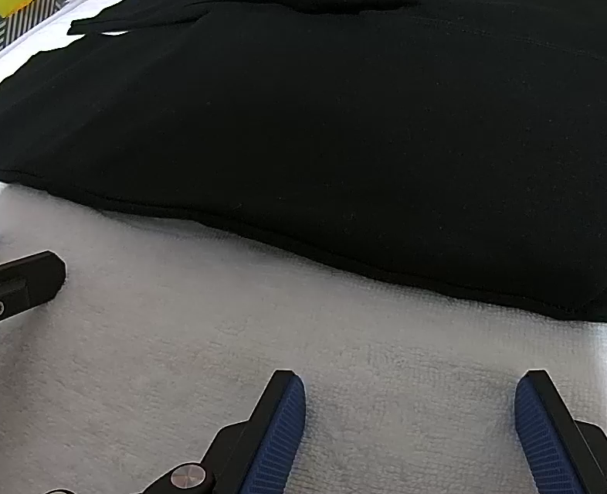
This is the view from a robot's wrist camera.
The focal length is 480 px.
| range the spot at pixel <28, 155> to the white towel-covered table near <410, 364> | 232 mm. |
| range the spot at pixel <33, 401> to the spot at pixel <454, 392> | 136 mm. |
| range the spot at pixel <86, 235> to the spot at pixel <276, 174> | 86 mm. |
| range the spot at pixel <165, 178> to the spot at pixel <163, 156> | 17 mm. |
| the white towel-covered table near <410, 364> z-depth | 124 mm. |
| estimated depth of the spot at pixel <454, 392> | 116 mm. |
| estimated depth of the spot at pixel <163, 156> | 202 mm. |
| range to the spot at pixel <33, 401> | 138 mm. |
